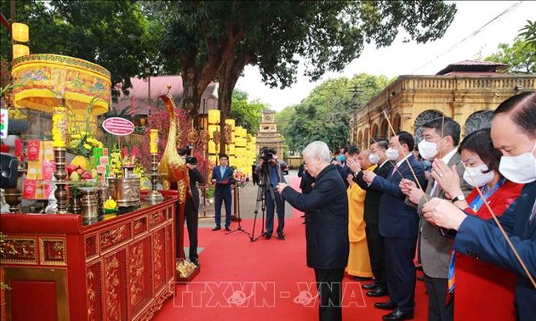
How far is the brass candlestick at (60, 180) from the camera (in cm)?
170.4
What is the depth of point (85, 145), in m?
2.17
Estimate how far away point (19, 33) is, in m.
3.62
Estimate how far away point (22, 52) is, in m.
3.32
